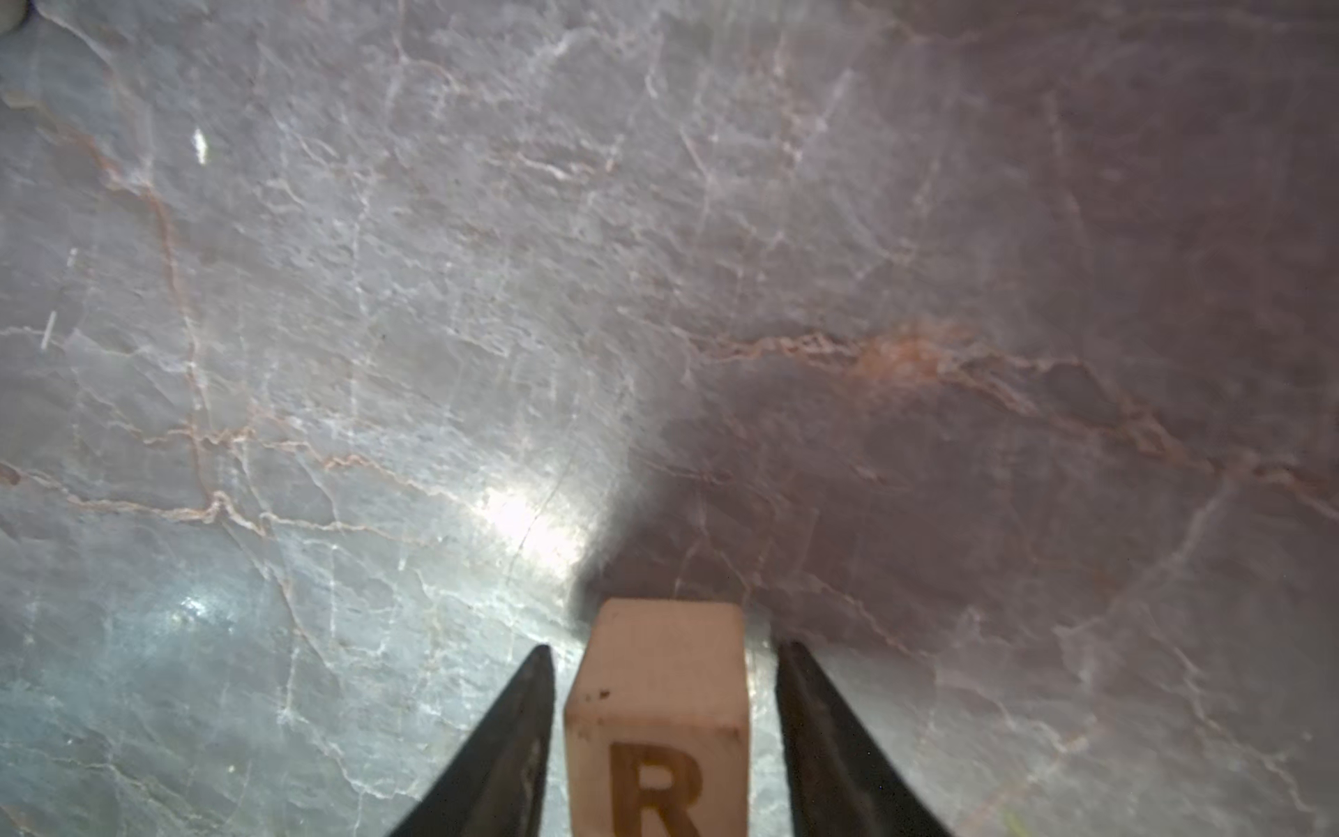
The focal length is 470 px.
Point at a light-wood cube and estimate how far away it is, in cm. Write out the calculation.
Position in the image: (657, 702)
Endpoints: (564, 718), (749, 718)
Apparent size = 749 - 564 = 185 px
Actual size ≈ 3.0 cm
Depth = focal length · actual size / apparent size = 470 · 3.0 / 185 = 7.6 cm
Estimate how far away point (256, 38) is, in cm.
9.2
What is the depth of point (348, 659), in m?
0.118
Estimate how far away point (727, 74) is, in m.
0.084
